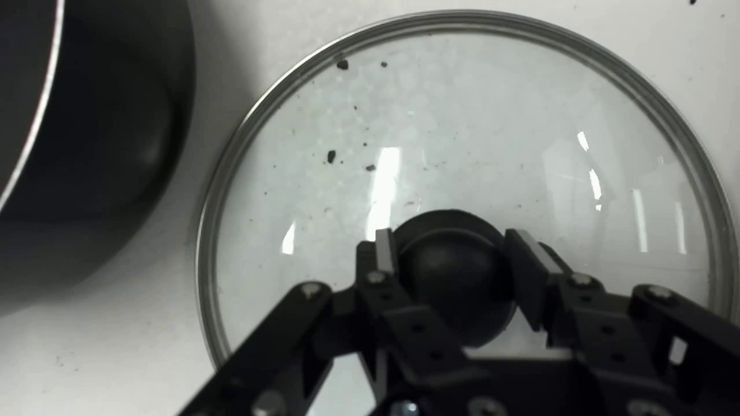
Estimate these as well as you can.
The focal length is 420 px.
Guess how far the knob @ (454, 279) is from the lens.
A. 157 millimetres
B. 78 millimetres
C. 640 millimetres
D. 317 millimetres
A

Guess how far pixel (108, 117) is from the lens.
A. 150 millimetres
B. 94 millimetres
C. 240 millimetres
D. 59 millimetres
A

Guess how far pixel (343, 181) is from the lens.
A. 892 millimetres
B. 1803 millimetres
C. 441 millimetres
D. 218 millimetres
D

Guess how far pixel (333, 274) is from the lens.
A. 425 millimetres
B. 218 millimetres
B

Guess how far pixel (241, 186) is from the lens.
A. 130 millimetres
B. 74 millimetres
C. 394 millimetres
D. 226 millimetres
D

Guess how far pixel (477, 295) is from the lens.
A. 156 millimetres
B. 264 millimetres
A

